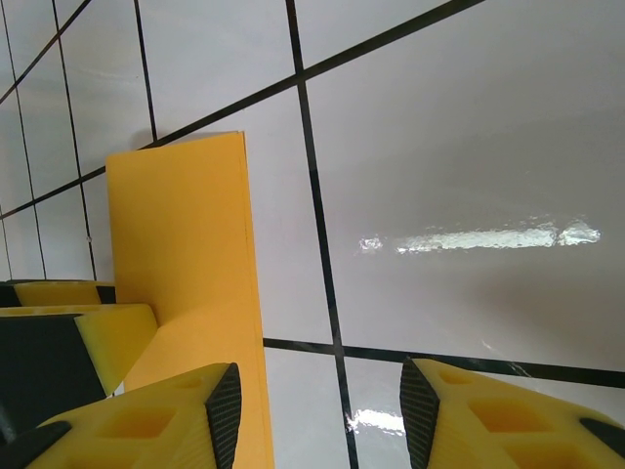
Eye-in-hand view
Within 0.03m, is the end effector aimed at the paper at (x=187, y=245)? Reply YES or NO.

NO.

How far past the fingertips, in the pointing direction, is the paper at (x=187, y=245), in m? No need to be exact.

0.10

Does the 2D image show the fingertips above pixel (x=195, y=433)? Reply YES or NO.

YES.

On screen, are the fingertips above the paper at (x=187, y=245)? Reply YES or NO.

NO.

